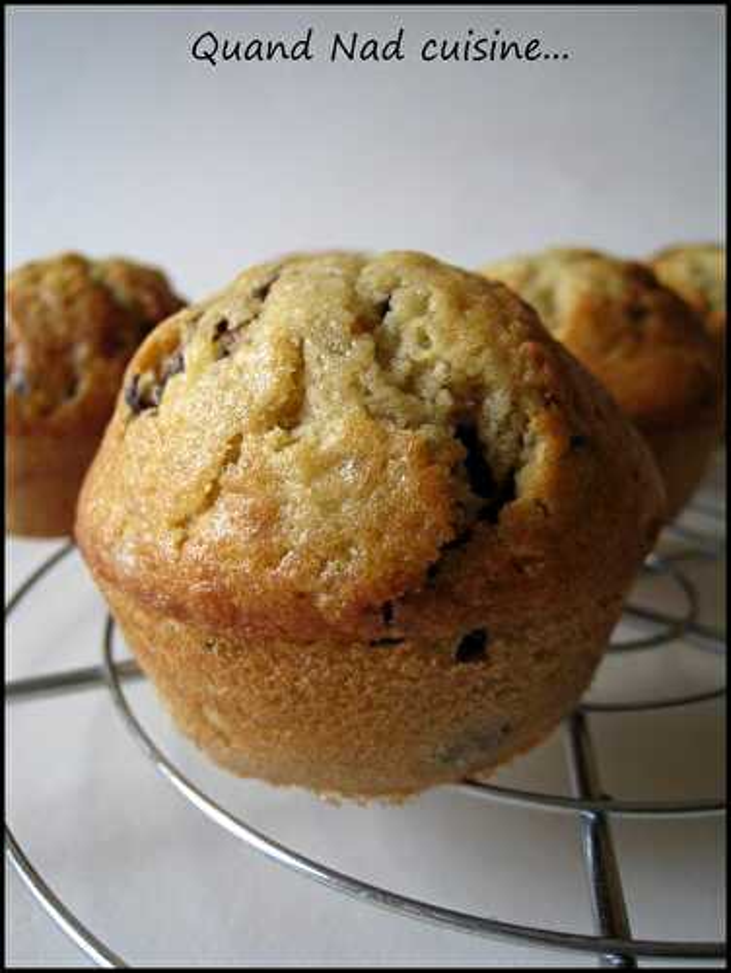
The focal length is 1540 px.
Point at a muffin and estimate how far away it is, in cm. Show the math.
Location: (368, 522)
Endpoints: (94, 464), (630, 580)
Apparent span = √((630 − 94)² + (580 − 464)²) = 548 px
Physical span ≈ 6.9 cm
Depth = focal length × physical span ÷ apparent span = 1540 × 6.9 ÷ 548 = 19.4 cm
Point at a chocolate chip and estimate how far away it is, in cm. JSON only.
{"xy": [475, 462], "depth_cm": 19.1}
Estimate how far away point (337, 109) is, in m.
0.21
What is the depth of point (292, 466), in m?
0.19
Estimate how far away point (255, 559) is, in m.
0.19
